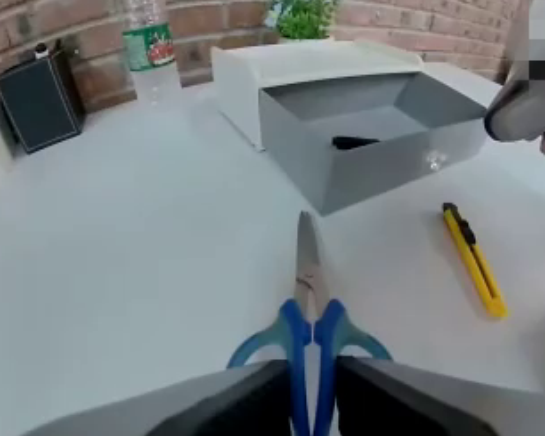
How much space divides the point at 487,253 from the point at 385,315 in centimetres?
10.8

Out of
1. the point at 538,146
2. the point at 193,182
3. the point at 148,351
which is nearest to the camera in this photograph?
the point at 148,351

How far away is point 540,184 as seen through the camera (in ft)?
0.76

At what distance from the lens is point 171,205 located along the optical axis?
0.22 metres

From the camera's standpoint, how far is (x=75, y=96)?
34.5 cm

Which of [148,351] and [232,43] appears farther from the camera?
[232,43]

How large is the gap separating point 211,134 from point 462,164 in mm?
292

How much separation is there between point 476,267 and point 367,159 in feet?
0.36

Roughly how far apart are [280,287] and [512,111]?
210 millimetres

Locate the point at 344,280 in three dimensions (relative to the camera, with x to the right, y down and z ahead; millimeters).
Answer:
(46, 40, 166)

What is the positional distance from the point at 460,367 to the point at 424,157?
17.0 cm

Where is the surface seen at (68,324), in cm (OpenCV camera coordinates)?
(-13.4, 6.8, 14.9)

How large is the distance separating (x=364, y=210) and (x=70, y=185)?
0.29 m

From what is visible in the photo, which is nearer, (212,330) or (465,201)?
(212,330)

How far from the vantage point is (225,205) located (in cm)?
22.1

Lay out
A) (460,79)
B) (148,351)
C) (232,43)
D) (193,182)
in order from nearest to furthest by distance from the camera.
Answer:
1. (148,351)
2. (193,182)
3. (232,43)
4. (460,79)

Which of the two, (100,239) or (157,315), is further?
(100,239)

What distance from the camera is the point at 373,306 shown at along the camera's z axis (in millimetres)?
151

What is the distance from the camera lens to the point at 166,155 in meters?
0.28

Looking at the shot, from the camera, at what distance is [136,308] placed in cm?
15.8

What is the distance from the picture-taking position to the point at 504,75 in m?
0.92

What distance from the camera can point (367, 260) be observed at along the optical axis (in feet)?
0.58

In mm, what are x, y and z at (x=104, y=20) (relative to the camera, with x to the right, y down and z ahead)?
(-263, -297, 326)
